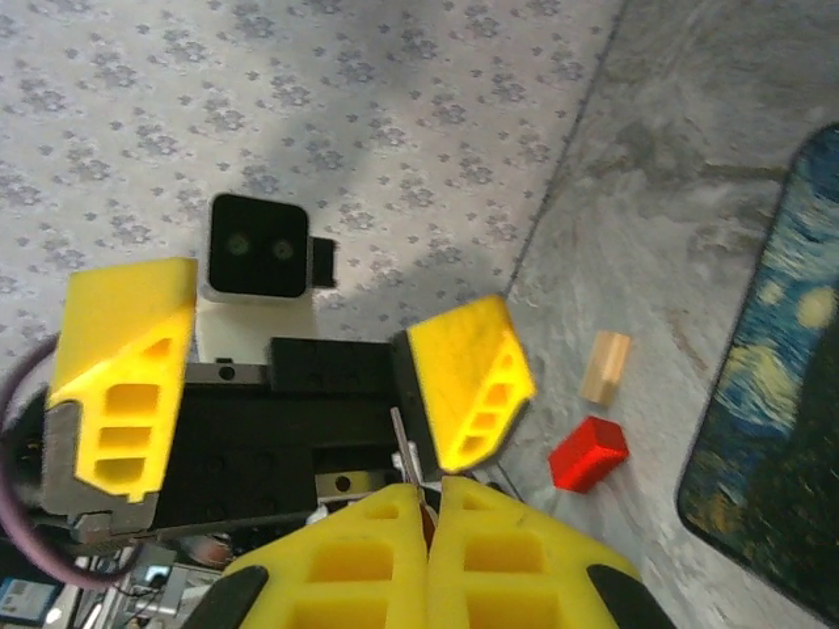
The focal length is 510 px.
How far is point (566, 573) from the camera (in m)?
0.06
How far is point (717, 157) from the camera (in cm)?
39.0
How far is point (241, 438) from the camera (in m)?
0.17
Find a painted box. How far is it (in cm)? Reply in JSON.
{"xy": [774, 421], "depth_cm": 19.0}
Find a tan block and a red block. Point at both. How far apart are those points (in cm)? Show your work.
Tan block: pixel (606, 368), depth ~ 41.6 cm
Red block: pixel (589, 454), depth ~ 37.8 cm
Offset in the image plane ~ 6.5 cm
Depth offset = 41.6 - 37.8 = 3.8 cm
Total distance = sqrt(offset in the image plane**2 + depth offset**2) = sqrt(6.5**2 + 3.8**2) = 7.5 cm
